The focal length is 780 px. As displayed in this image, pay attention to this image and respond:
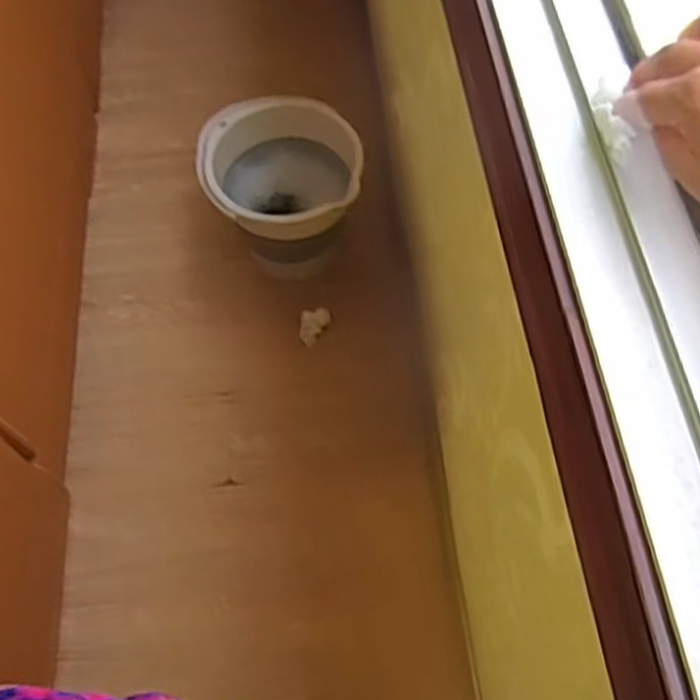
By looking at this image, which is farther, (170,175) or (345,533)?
(170,175)

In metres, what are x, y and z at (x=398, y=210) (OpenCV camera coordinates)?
(0.102, -0.295, 1.637)

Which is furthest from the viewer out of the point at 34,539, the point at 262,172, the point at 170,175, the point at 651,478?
the point at 170,175

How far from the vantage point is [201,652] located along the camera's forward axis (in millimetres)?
1253

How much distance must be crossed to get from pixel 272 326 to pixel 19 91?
0.63 metres

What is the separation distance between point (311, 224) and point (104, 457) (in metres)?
0.54

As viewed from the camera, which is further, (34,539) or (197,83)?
(197,83)

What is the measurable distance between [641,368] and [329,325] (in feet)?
3.70

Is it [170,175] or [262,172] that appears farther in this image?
[170,175]

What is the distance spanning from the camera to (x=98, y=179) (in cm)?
169.0

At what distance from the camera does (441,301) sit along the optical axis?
3.639 feet

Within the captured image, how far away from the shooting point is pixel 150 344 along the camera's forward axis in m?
1.46

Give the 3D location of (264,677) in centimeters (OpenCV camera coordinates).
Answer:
(-13.6, 51.9, 123.0)

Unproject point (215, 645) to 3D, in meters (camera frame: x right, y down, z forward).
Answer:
(-0.218, 0.479, 1.259)

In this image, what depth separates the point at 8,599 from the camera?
3.367ft

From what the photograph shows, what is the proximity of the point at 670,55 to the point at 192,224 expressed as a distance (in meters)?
1.34

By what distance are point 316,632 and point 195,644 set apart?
196 millimetres

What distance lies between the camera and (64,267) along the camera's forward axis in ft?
4.79

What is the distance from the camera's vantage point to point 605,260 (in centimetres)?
40.8

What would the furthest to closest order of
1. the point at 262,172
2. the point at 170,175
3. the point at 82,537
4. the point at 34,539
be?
the point at 170,175 → the point at 262,172 → the point at 82,537 → the point at 34,539

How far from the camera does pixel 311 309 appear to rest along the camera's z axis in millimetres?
1499

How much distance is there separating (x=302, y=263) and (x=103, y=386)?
448 millimetres

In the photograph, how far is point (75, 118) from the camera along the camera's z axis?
1.64 m
